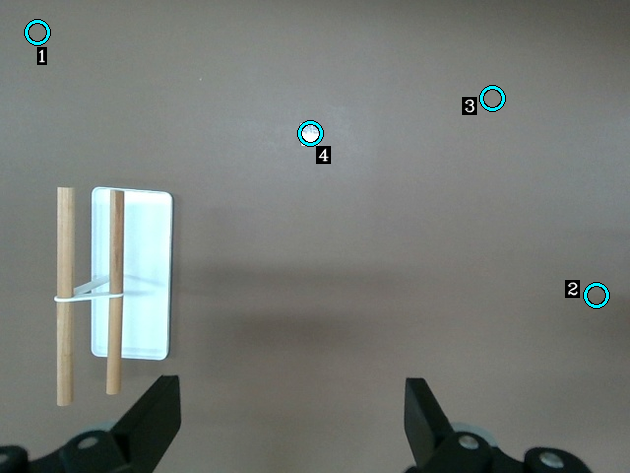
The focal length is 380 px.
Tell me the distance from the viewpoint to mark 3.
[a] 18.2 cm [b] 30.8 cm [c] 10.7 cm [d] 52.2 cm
[d] 52.2 cm
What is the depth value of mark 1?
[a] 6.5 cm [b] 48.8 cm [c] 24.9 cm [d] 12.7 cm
[b] 48.8 cm
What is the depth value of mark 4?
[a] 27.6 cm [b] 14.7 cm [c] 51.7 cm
[c] 51.7 cm
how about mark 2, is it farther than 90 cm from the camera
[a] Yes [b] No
[b] No
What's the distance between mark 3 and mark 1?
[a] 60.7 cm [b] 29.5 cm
[a] 60.7 cm
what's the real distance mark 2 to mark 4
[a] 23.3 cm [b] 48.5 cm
[b] 48.5 cm
